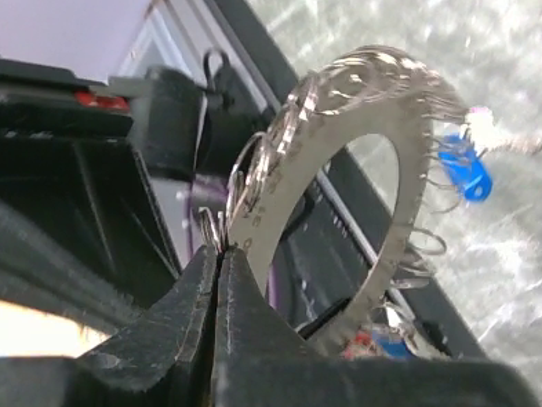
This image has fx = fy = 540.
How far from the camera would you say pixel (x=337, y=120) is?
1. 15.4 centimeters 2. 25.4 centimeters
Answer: 1. 15.4 centimeters
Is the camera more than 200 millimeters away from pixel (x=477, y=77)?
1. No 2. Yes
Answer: 2. Yes
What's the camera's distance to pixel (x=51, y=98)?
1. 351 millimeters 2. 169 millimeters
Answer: 2. 169 millimeters
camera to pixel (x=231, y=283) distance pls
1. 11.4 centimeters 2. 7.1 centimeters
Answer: 1. 11.4 centimeters
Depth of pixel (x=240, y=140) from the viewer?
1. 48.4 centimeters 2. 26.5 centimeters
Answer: 1. 48.4 centimeters
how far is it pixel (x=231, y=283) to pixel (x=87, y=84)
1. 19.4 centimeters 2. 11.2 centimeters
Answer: 2. 11.2 centimeters
